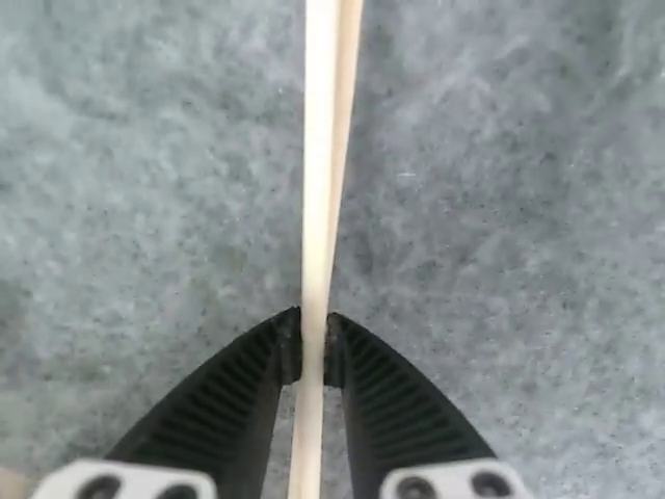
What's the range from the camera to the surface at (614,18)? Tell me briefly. I'd estimate 0.120 m.
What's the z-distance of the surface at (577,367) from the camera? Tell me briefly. 0.154 m, roughly.
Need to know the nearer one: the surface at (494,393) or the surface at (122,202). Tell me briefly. Looks like the surface at (122,202).
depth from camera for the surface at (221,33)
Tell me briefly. Its depth is about 0.110 m.
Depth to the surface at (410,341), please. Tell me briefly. Roughly 0.142 m.
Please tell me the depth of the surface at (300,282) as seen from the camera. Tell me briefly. About 0.131 m from the camera.
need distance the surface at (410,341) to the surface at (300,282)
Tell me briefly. Somewhere around 0.039 m.
